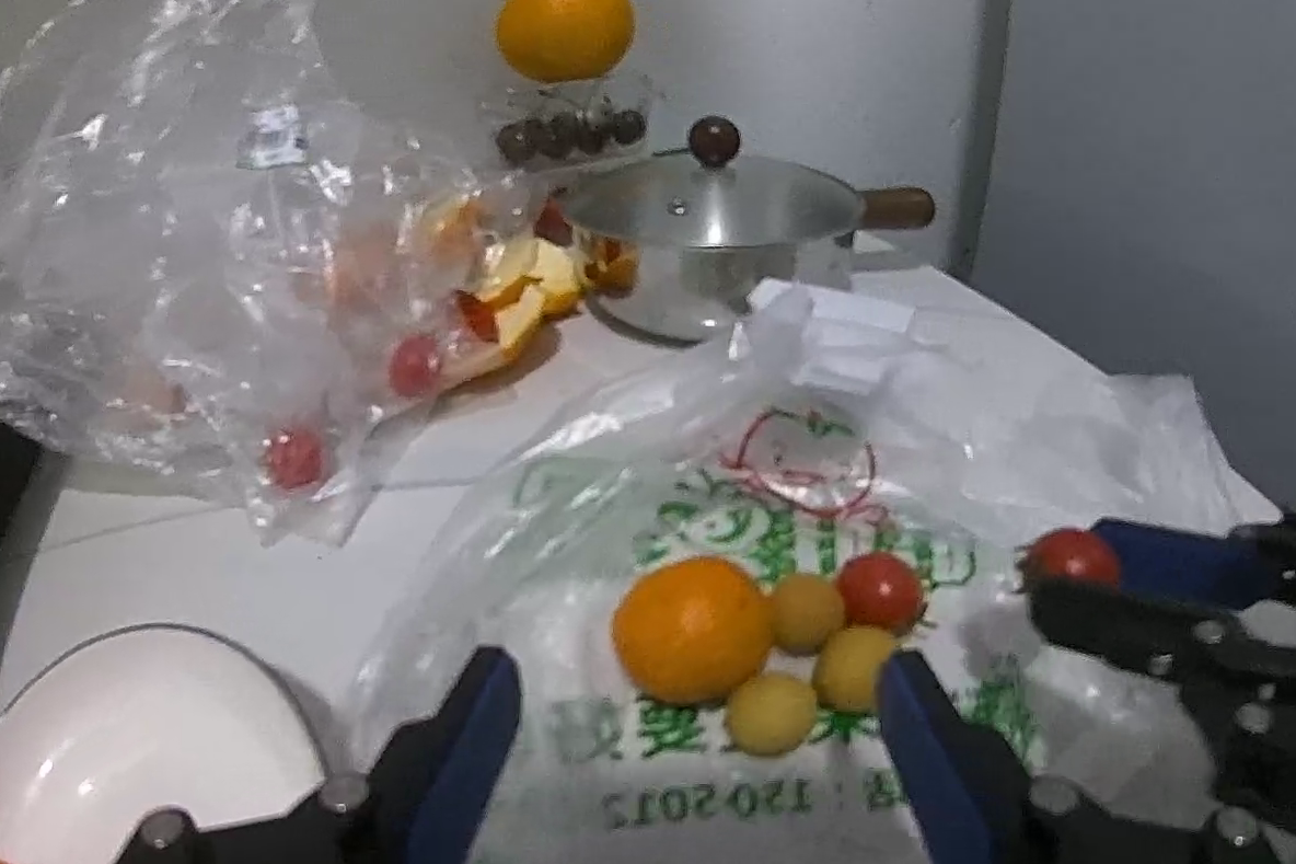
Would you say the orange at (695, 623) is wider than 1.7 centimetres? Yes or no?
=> yes
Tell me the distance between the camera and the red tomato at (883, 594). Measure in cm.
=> 19.8 centimetres
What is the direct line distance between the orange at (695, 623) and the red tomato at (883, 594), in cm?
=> 6.4 centimetres
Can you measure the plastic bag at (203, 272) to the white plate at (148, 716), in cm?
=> 17.5 centimetres
